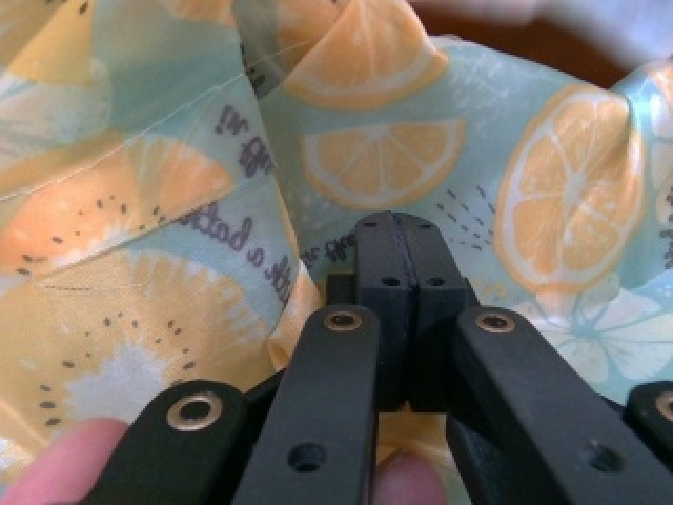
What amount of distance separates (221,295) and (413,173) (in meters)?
0.055

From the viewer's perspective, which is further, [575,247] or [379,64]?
[575,247]

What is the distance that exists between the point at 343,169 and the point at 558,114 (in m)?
0.056

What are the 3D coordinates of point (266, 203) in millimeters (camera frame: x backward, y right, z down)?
(-101, -15, -11)

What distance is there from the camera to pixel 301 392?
6.0 cm

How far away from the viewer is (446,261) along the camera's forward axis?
9.0 cm

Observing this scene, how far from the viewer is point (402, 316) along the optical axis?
8.2cm

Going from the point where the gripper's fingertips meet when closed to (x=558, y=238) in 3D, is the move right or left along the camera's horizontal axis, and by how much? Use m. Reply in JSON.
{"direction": "right", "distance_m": 0.046}

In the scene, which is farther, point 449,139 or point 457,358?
point 449,139

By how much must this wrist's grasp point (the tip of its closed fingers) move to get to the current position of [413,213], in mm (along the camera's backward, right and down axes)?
(-9, 4, -12)

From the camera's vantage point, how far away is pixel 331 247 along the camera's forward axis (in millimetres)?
120

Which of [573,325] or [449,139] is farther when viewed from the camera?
[573,325]

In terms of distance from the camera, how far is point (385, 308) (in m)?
0.083

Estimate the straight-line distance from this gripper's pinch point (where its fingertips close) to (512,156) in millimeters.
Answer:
39

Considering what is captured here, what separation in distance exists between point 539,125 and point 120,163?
98 millimetres

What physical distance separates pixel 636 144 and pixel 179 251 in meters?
0.122

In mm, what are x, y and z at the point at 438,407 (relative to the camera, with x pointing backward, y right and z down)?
(-86, 20, 29)

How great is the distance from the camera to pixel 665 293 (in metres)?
0.134

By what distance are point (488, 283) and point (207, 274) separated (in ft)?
0.249

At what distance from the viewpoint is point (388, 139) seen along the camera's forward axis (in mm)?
110

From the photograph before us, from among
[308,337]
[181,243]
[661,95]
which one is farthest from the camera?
[661,95]

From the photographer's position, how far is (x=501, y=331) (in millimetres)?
70

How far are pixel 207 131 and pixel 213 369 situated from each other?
0.052 m

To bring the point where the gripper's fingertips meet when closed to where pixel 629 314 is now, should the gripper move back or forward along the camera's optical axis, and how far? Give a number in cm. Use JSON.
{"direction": "forward", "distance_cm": 2.5}

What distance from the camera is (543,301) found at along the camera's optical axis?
0.130 m

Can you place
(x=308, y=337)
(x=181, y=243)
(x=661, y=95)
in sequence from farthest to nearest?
(x=661, y=95) > (x=181, y=243) > (x=308, y=337)

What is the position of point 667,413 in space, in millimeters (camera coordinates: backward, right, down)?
(-55, 42, 20)
